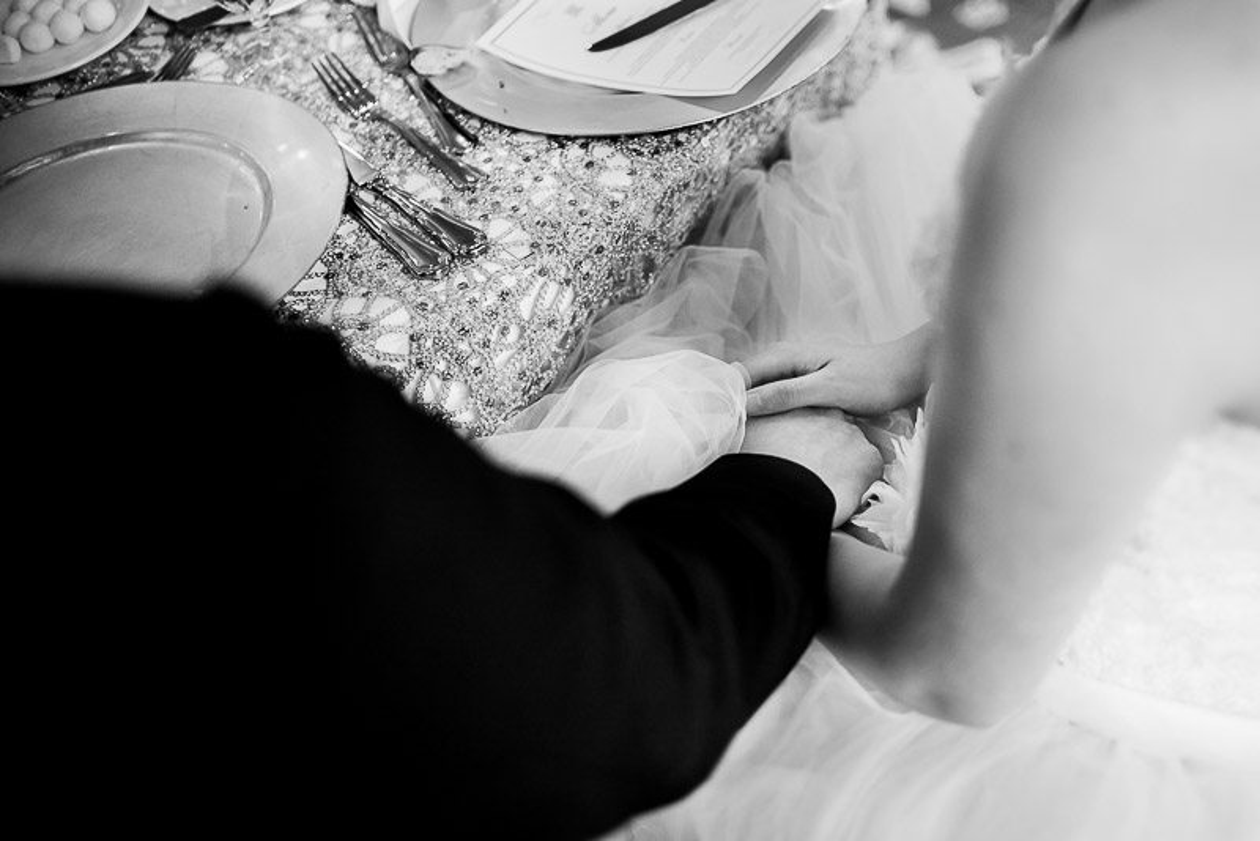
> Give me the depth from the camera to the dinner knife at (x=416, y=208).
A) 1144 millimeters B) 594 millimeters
A)
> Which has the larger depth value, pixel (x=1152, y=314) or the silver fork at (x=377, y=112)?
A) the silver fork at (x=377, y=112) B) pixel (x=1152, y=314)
A)
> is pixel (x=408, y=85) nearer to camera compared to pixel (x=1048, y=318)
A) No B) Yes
A)
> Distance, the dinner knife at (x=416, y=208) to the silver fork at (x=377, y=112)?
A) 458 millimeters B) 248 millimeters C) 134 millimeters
C)
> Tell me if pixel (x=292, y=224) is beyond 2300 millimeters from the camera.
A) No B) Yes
A)
